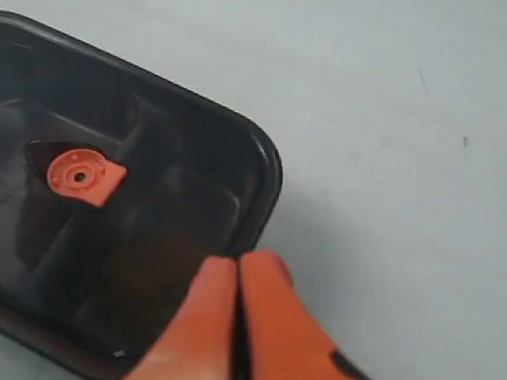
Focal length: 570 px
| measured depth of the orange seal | 12 inches |
